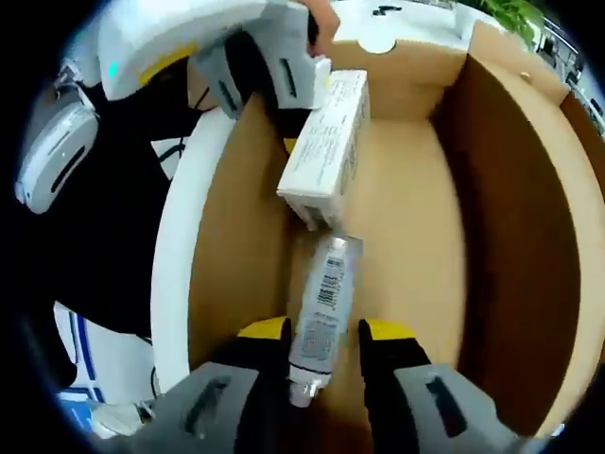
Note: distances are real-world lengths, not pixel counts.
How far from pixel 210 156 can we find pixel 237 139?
0.574 ft

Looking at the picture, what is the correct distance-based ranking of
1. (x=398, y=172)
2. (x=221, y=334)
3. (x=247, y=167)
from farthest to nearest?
(x=398, y=172)
(x=247, y=167)
(x=221, y=334)

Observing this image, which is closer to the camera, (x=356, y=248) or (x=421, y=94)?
(x=356, y=248)

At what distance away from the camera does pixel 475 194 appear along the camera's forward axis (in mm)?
120

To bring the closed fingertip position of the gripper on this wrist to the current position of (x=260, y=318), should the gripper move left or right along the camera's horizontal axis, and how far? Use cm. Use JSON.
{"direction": "left", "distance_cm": 4.4}

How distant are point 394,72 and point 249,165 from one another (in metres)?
0.138

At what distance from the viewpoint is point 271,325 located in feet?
0.312

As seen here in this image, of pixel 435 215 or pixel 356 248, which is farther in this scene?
pixel 435 215

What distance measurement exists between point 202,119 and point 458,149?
14.70 inches

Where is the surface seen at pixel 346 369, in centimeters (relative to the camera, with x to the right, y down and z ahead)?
(2.2, 9.8, 11.5)

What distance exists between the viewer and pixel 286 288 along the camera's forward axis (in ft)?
0.458

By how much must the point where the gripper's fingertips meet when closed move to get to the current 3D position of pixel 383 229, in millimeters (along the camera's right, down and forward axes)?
(38, -56, 13)

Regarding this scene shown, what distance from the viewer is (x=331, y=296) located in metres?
0.097

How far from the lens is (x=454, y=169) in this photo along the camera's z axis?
0.458 feet

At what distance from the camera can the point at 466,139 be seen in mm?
120

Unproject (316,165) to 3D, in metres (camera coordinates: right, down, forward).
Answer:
(0.000, -0.032, 0.093)

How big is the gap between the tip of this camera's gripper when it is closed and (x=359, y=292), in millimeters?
23

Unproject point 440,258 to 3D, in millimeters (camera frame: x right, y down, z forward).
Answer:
(91, 20, 124)

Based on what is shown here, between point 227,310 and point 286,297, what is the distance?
0.209 feet

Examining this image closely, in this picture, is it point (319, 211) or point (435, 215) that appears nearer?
point (319, 211)

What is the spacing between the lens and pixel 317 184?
0.089m

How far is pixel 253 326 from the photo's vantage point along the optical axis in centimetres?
9.3

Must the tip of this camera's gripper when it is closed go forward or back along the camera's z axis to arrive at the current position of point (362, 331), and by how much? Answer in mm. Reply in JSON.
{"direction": "back", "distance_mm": 26}

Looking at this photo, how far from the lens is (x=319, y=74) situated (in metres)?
0.083

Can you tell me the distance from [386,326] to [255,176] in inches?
4.25

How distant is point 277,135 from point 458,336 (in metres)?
0.192

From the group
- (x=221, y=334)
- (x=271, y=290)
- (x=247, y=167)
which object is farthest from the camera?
(x=271, y=290)
